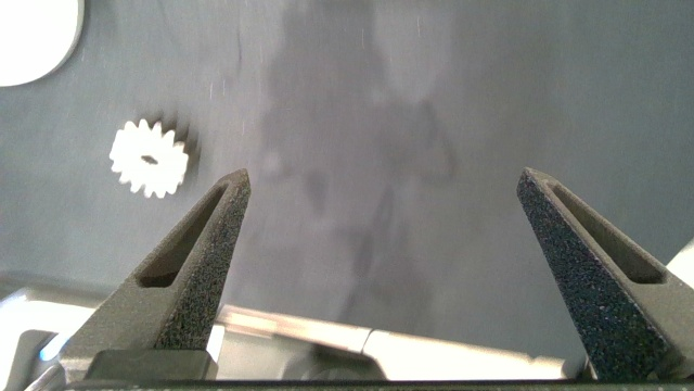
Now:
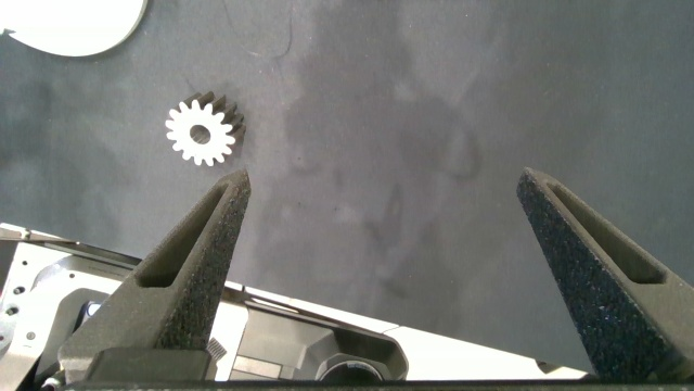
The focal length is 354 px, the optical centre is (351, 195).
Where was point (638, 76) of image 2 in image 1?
[590, 74]
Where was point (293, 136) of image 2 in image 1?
[251, 151]
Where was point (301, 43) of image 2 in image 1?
[251, 57]
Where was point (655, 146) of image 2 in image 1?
[612, 141]
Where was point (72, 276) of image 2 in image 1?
[31, 308]
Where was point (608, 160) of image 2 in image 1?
[569, 157]
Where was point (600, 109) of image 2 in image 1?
[557, 108]
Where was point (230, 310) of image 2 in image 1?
hidden
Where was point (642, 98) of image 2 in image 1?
[596, 95]
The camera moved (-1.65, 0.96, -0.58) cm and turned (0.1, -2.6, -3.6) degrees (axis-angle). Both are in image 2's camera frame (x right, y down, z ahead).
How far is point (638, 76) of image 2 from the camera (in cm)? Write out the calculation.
Same point in image 1: (590, 74)
Lens distortion: small
Without the rotation = (590, 74) rotated by (-0.1, 2.6, 3.6) degrees = (621, 87)
Disparity in x = 621 - 638 = -17 px
Pixels from centre = 621 - 351 = 270 px
Depth = (focal length * move right - pixels from centre * move ahead) / disparity = (354 * (-1.65) - 270 * (-0.58)) / (-17) = (-584.1 - (-156.6)) / (-17) = -427.5 / (-17) = 25.1 cm
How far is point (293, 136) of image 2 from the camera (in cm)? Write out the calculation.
Same point in image 1: (251, 151)
Lens distortion: small
Without the rotation = (251, 151) rotated by (-0.1, 2.6, 3.6) degrees = (271, 147)
Disparity in x = 271 - 293 = -22 px
Pixels from centre = 271 - 351 = -80 px
Depth = (focal length * move right - pixels from centre * move ahead) / disparity = (354 * (-1.65) - (-80) * (-0.58)) / (-22) = (-584.1 - 46.4) / (-22) = -630.5 / (-22) = 28.7 cm
